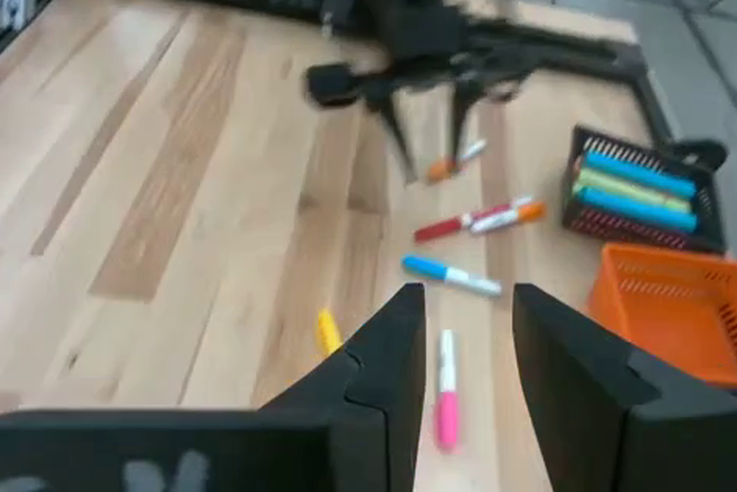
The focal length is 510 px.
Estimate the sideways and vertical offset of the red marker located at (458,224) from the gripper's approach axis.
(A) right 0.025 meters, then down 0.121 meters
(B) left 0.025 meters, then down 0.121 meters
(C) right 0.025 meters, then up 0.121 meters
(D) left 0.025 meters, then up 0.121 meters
A
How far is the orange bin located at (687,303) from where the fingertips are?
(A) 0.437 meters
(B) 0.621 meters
A
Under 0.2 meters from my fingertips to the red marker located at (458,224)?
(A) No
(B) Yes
A
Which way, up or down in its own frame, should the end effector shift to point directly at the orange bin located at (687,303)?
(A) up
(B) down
B
